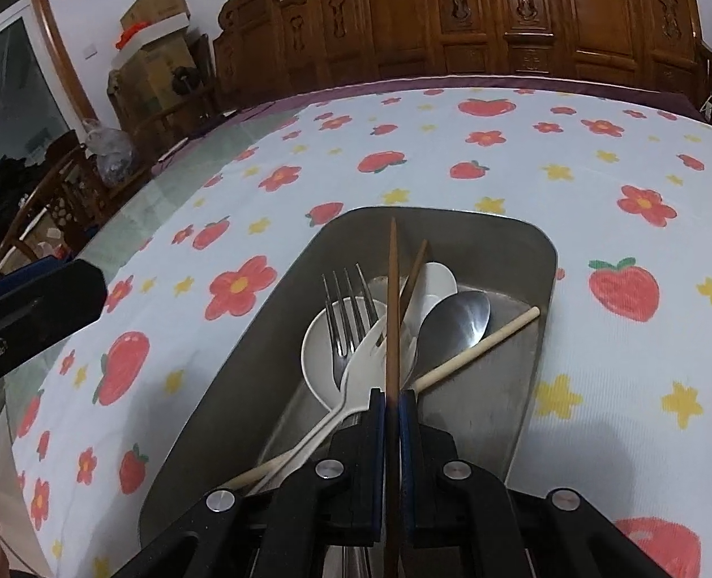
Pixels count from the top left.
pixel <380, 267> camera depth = 21 centimeters
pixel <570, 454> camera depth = 12 centimeters
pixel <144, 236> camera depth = 46 centimeters
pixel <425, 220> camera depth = 18 centimeters
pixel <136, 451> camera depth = 19 centimeters
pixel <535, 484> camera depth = 12 centimeters
